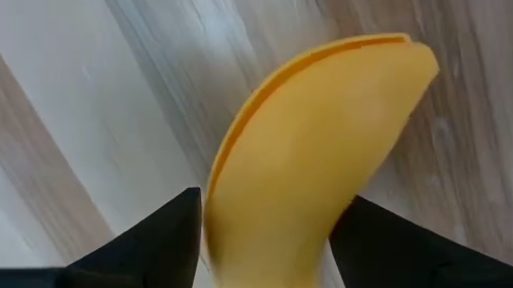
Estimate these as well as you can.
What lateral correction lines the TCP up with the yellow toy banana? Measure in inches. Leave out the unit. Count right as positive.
+0.4
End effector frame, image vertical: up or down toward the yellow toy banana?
up
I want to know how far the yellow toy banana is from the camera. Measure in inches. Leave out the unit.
3.1
